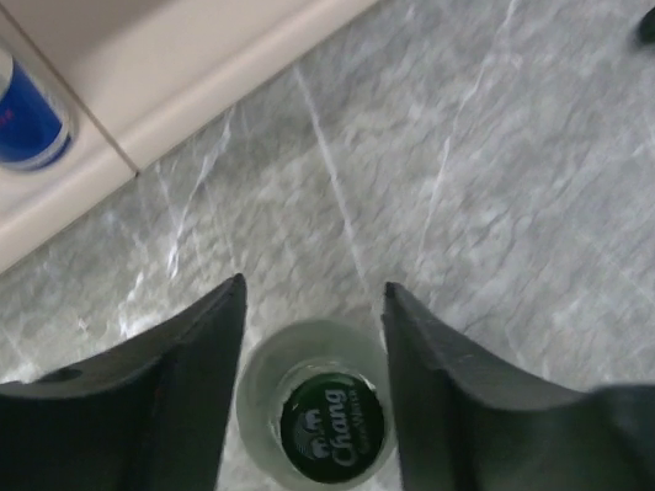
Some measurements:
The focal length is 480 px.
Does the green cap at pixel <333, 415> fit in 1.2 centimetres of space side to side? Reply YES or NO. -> NO
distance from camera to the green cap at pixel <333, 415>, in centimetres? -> Around 12.1 centimetres.
